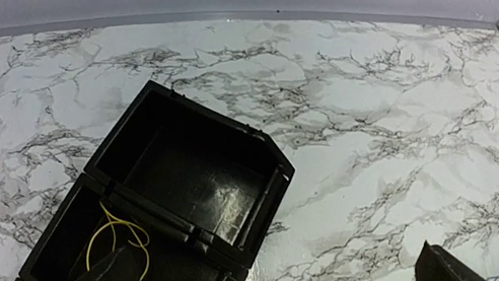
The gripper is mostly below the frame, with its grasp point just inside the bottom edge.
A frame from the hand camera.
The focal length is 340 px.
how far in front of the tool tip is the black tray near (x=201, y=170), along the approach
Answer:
0.247 meters from the fingertips.
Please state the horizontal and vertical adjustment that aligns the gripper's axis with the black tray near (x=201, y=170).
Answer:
The gripper should go 0.085 meters to the left and 0.151 meters down.
